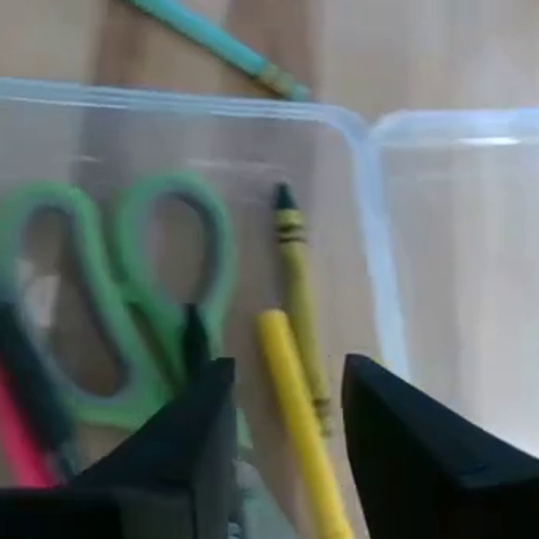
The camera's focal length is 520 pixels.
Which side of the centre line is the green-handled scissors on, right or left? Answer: Left
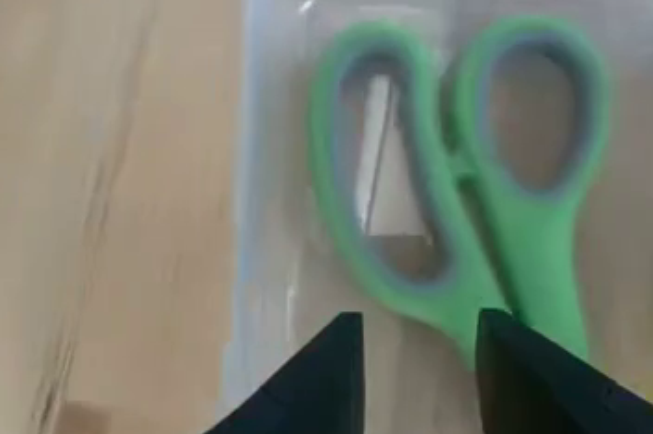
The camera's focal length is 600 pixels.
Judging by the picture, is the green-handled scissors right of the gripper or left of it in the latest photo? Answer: Right
